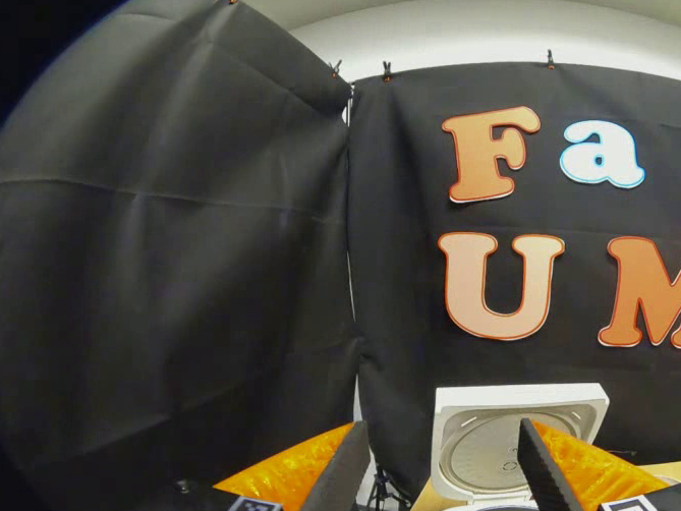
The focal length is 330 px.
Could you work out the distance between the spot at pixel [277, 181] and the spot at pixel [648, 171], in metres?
~0.900 metres
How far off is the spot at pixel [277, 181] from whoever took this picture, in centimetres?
~73.8 centimetres
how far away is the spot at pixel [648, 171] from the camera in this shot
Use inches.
~19.7 inches
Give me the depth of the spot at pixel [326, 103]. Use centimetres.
~88.7 centimetres
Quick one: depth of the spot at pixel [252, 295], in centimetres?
~66.2 centimetres
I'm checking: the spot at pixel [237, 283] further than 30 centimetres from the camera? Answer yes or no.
Yes
